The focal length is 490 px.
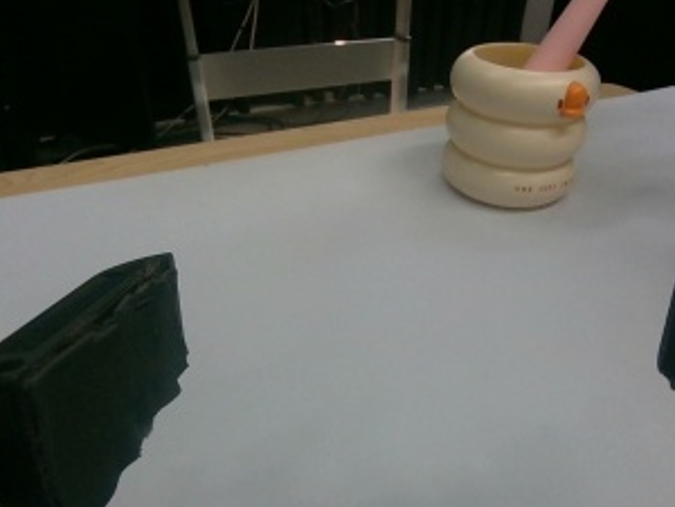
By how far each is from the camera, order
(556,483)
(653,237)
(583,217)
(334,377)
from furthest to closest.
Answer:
1. (583,217)
2. (653,237)
3. (334,377)
4. (556,483)

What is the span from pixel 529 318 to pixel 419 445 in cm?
10.3

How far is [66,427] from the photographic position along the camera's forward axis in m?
0.063

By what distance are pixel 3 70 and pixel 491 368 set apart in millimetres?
1897

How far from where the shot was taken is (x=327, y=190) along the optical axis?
1.257 feet

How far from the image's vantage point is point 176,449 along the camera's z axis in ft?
0.670

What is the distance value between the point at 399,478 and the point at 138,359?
0.145m

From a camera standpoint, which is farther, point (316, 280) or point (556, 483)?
point (316, 280)

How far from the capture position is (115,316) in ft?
0.237

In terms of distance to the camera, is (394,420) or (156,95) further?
(156,95)

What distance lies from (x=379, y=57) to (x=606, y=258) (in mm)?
1693

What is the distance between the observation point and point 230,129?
2077 mm

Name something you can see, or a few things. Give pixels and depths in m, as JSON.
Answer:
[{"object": "pink handle", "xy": [572, 25], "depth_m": 0.320}, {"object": "cup", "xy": [516, 131], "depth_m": 0.318}]

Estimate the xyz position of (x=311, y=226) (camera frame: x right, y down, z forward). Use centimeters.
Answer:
(-1.7, -1.9, 34.1)

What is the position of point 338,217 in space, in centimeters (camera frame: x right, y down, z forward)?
(0.1, -2.6, 35.0)

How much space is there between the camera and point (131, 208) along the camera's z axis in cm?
36.3

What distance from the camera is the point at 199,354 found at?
0.246 metres

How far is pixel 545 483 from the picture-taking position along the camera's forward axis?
0.606ft
